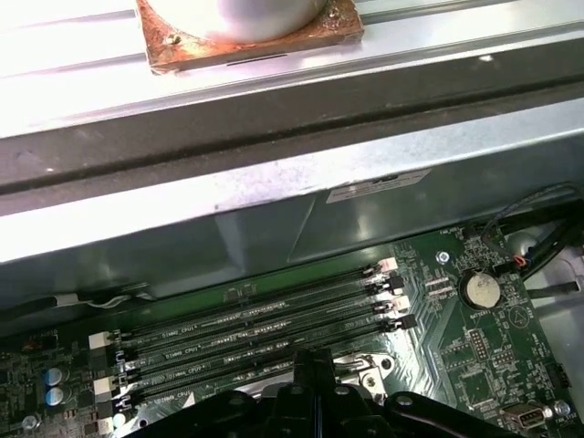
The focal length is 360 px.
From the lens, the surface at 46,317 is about sixteen centimetres away.
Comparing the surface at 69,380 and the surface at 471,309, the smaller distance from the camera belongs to the surface at 69,380.
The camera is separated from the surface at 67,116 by twenty-four centimetres.
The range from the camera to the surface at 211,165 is six centimetres.
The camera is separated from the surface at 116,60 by twenty-five centimetres.
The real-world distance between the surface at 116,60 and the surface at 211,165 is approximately twenty-five centimetres.
